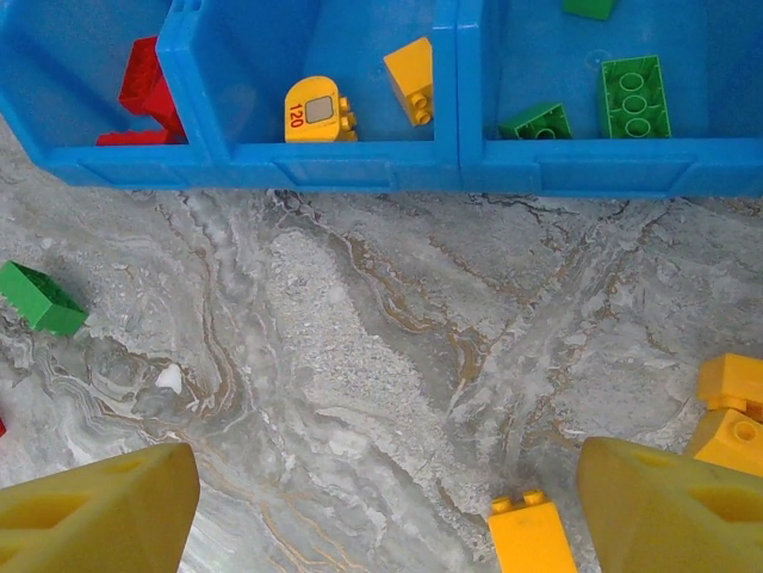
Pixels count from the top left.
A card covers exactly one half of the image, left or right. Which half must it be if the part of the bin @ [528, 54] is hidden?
Right
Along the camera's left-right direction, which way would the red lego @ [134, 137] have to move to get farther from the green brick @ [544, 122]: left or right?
Left
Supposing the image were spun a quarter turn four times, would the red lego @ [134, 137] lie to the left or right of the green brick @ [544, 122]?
Left
